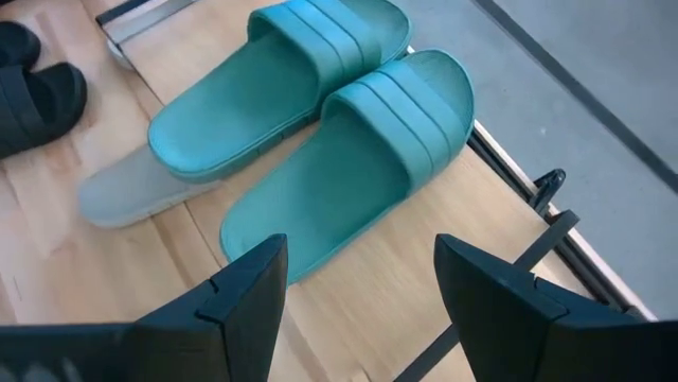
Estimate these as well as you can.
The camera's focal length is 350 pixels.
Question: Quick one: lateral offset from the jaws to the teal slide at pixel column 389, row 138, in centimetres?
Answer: 2.6 cm right

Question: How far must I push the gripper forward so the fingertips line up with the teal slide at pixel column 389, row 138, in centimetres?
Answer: 14.7 cm

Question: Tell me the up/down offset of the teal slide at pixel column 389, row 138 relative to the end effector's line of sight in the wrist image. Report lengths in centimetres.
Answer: 0.5 cm up

